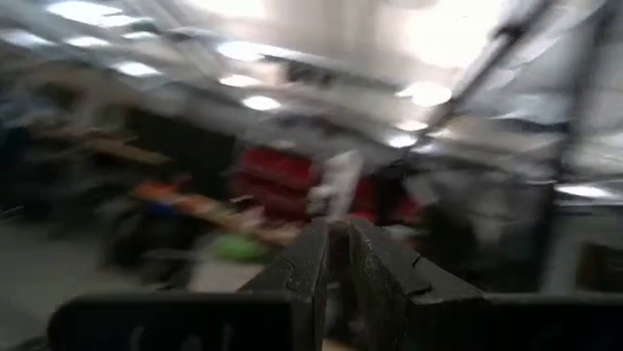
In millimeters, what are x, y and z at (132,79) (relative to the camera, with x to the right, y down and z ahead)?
(-2274, -1246, 3926)

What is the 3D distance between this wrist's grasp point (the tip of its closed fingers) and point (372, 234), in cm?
2.3

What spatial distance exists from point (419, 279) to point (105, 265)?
128.52 inches

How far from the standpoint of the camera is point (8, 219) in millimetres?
2929

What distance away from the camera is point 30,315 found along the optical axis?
1.774 m

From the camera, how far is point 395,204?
2.323 ft

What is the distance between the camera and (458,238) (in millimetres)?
488

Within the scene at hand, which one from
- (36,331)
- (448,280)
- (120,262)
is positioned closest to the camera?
(448,280)

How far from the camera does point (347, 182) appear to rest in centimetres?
272.8

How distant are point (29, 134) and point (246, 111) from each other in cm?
222.1

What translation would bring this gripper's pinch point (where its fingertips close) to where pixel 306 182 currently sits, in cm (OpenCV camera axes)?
(-10.1, 2.7, 356.8)

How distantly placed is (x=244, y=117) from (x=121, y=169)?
1.565 meters

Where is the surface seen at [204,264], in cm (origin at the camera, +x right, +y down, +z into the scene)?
(-23.3, 18.3, 67.1)

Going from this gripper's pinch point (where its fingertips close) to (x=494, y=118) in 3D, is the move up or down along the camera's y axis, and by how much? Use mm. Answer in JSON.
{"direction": "up", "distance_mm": 676}

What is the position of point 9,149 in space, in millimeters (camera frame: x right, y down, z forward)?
(-2857, -273, 2927)

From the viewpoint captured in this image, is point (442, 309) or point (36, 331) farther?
point (36, 331)

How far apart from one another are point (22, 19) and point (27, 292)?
339.2 cm

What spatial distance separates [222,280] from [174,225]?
2186mm

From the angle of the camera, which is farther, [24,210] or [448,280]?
[24,210]

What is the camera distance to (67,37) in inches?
146.60

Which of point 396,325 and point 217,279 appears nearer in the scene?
point 396,325

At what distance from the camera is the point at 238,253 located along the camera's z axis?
67.5 cm

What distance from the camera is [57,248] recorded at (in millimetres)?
2720

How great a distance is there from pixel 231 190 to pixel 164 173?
79.0 centimetres

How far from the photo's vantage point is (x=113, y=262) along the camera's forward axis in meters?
2.676

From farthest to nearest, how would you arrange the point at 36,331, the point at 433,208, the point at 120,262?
1. the point at 120,262
2. the point at 36,331
3. the point at 433,208

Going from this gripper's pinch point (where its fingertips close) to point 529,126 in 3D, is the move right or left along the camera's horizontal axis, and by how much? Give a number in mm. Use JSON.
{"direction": "right", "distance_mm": 2314}
